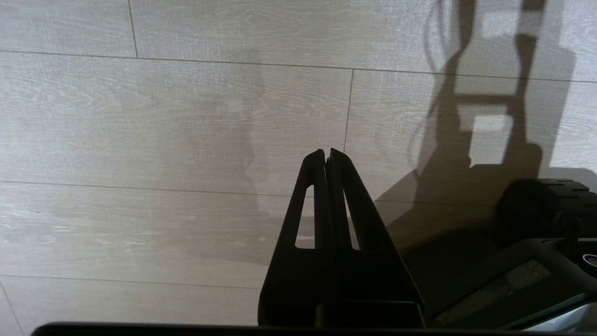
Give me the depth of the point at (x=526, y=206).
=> 0.405 meters
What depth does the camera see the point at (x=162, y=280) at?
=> 0.560 meters
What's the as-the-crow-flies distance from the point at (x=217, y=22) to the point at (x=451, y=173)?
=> 0.389 meters
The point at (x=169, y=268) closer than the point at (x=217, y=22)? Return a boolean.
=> false
